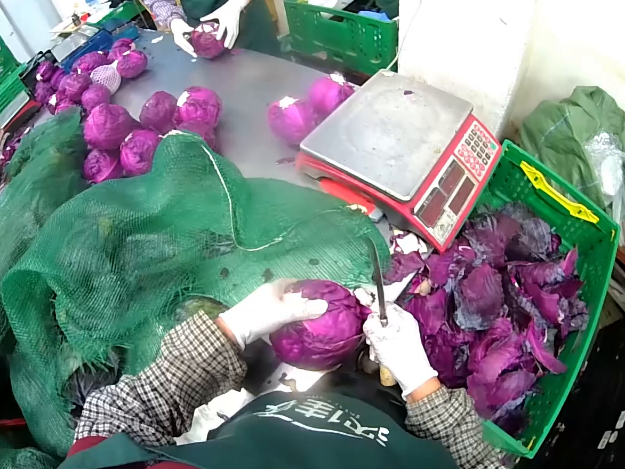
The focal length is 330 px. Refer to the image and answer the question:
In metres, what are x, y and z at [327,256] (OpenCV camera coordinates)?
(0.026, 0.038, 0.564)

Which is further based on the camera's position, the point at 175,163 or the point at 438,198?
the point at 438,198

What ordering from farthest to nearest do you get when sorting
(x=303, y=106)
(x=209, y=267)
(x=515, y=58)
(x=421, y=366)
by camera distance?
(x=515, y=58) > (x=303, y=106) > (x=209, y=267) > (x=421, y=366)

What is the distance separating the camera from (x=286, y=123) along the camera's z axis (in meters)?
0.64

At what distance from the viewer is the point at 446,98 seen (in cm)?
58.2

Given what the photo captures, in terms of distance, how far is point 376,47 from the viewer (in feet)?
3.89

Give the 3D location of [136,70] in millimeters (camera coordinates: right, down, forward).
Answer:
(-651, -620, 981)

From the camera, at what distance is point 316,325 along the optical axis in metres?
0.39

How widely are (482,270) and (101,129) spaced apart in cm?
84.5

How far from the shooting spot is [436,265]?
0.54 m

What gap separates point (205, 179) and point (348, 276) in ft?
0.92

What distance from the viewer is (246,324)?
0.36 m

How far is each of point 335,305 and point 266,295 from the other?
0.296ft

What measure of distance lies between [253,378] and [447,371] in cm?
33.0

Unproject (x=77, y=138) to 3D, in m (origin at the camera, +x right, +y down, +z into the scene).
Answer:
(-0.684, -0.286, 0.745)

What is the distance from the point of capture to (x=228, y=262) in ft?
1.91

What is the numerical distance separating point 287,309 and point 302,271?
181mm

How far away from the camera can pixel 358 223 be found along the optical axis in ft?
1.64

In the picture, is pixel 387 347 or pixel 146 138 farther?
pixel 146 138

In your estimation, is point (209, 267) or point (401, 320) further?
point (209, 267)

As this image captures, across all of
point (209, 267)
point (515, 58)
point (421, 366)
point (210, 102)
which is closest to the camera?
point (421, 366)

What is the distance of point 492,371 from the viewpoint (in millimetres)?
495

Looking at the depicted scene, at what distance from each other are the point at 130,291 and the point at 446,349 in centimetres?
55.1
